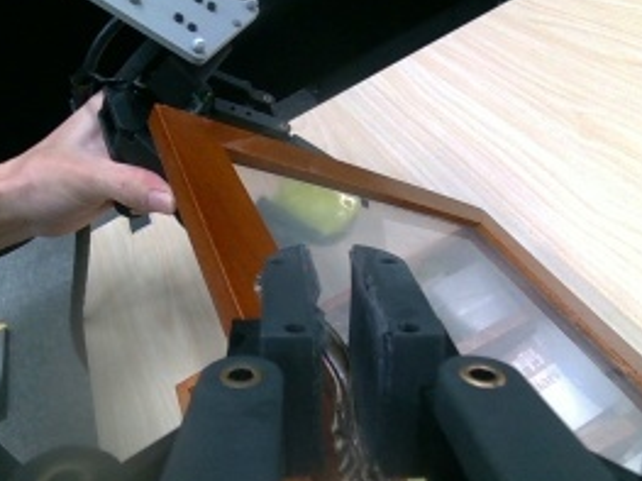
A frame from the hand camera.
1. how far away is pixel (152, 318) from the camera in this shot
16.1 inches
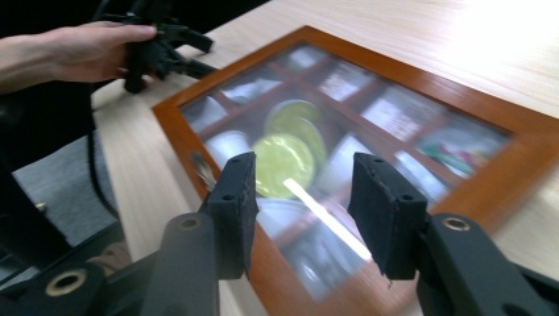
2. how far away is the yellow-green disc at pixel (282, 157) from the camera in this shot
8.6 inches
